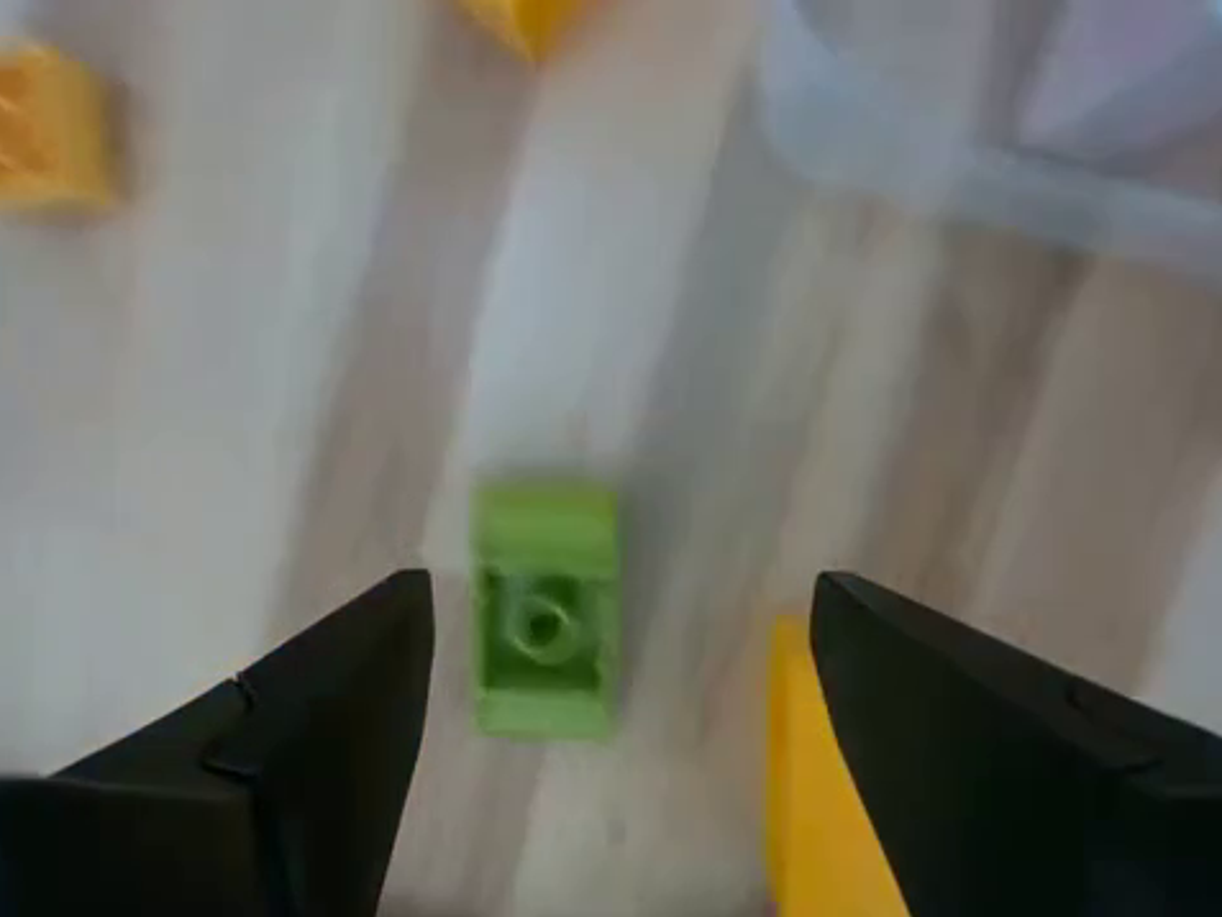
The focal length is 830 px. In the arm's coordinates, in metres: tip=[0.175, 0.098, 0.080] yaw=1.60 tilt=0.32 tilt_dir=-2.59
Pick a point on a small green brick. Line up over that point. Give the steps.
Small green brick: pixel (544, 616)
Going straight down, the gripper lands at: (662, 520)
Offset right in the image ≈ -0.026 m
Offset up in the image ≈ -0.020 m
Image right, in the arm's axes = (cos(yaw), sin(yaw)) = (cos(1.60), sin(1.60)) = (-0.029, 1.000)
Image up, in the arm's axes = (-sin(yaw), cos(yaw)) = (-1.000, -0.029)
Move = offset right × image right + offset up × image up = -0.026 × (-0.029, 1.000) + (-0.020) × (-1.000, -0.029) = (0.021, -0.025) m
New position = tip + move = (0.175, 0.098) + (0.021, -0.025) = (0.196, 0.073) m
Length of the move = √(0.021² + (-0.025)²) = 0.033 m
Lined up before the move (within 0.02 m)? 0.033 ≥ 0.02, so no
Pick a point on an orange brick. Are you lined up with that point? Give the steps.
Orange brick: pixel (14, 124)
Going straight down, the gripper lands at: (662, 520)
Offset right in the image ≈ -0.143 m
Offset up in the image ≈ 0.091 m
Image right, in the arm's axes = (cos(yaw), sin(yaw)) = (cos(1.60), sin(1.60)) = (-0.029, 1.000)
Image up, in the arm's axes = (-sin(yaw), cos(yaw)) = (-1.000, -0.029)
Move = offset right × image right + offset up × image up = -0.143 × (-0.029, 1.000) + 0.091 × (-1.000, -0.029) = (-0.087, -0.146) m
New position = tip + move = (0.175, 0.098) + (-0.087, -0.146) = (0.088, -0.048) m
Length of the move = √((-0.087)² + (-0.146)²) = 0.170 m
Lined up (within 0.02 m)? 0.170 ≥ 0.02, so no
